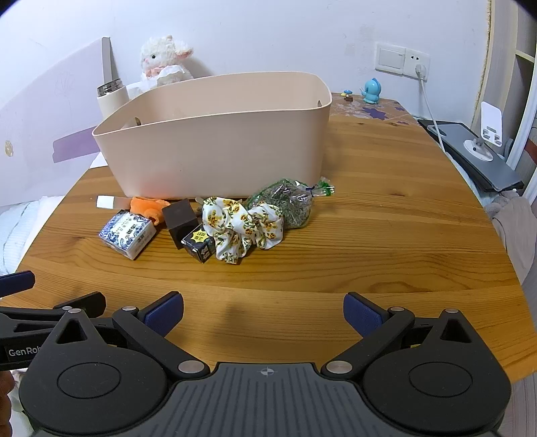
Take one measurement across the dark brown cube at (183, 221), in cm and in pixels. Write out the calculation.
True size ≈ 3.2 cm
Edge pixels: (168, 229), (196, 216)
Apparent size = sqrt((196 - 168)^2 + (229 - 216)^2) = 31 px
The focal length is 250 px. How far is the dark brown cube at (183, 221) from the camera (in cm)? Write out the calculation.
Depth = focal length * true size / apparent size = 250 * 3.2 / 31 = 25.8 cm
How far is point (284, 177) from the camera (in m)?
0.272
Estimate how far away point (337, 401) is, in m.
0.044
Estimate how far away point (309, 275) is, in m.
0.234
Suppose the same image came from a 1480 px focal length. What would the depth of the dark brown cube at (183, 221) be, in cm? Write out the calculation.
Depth = focal length * true size / apparent size = 1480 * 3.2 / 31 = 152.8 cm
